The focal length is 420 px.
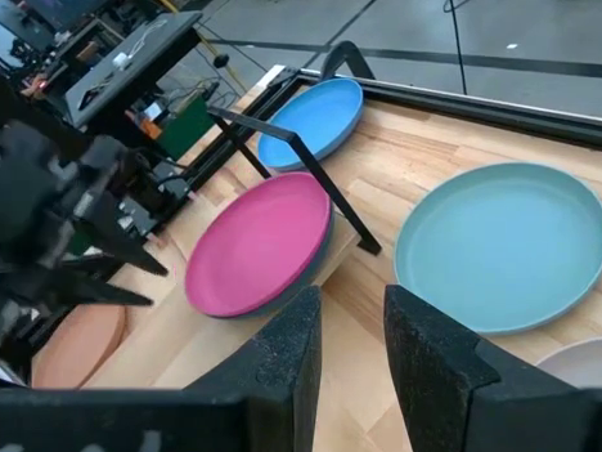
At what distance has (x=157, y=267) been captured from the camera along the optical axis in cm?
35.9

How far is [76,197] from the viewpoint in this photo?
31.5 centimetres

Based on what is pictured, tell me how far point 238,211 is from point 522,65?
6.173ft

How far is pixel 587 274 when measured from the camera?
0.323m

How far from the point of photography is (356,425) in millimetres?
356

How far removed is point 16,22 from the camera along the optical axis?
102.99 inches

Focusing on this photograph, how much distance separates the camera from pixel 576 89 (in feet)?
5.279

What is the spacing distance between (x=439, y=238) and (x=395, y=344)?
0.356 m

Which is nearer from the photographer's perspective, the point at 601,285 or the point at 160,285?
the point at 601,285

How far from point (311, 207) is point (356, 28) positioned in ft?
9.794

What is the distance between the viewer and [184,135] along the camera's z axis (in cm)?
171.9

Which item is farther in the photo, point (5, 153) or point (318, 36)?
point (318, 36)

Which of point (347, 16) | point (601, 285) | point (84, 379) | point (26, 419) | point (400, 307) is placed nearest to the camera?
point (26, 419)

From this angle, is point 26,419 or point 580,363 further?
point 580,363

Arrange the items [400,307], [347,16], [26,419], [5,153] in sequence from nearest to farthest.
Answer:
[26,419] < [400,307] < [5,153] < [347,16]

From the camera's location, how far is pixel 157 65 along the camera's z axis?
1180 millimetres

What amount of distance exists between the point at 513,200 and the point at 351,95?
348mm

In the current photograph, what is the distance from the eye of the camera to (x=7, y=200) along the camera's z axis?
0.265m

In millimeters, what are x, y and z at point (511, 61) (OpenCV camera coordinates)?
(993, -777, 1920)

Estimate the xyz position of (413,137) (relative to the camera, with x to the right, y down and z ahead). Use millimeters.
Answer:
(153, -120, 560)

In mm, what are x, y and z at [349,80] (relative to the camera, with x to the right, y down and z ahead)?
(80, -240, 687)

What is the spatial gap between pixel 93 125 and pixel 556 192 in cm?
110.4

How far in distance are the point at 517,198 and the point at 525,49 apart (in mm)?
1923
